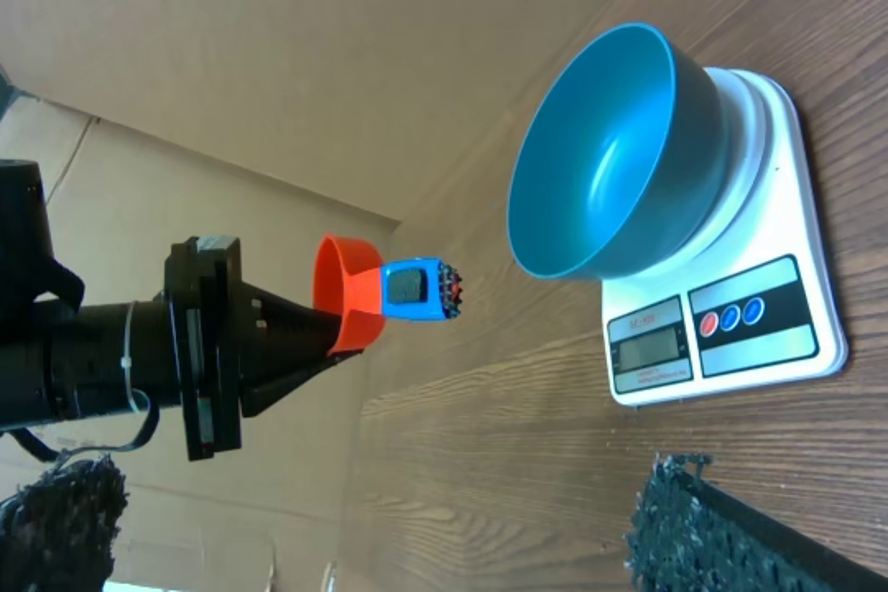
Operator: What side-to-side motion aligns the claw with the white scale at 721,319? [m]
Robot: Right 0.196m.
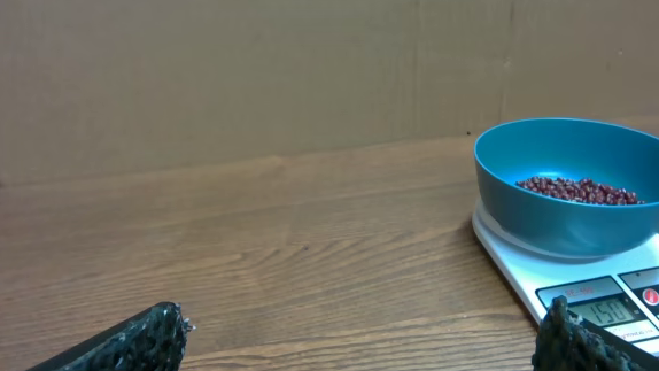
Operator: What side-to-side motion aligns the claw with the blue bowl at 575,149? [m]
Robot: Right 0.222m.
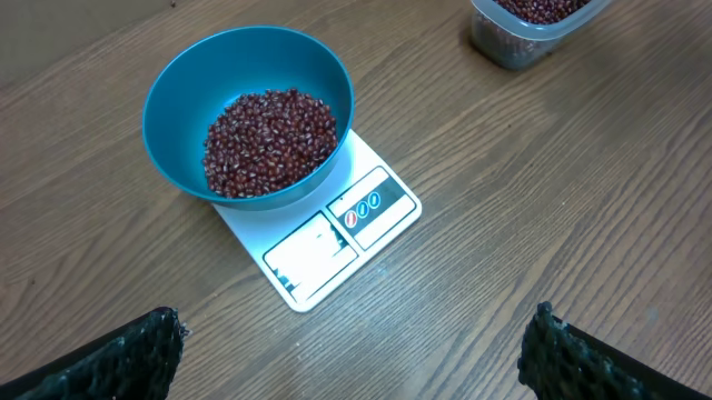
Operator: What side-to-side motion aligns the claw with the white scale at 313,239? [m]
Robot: Left 0.039m.
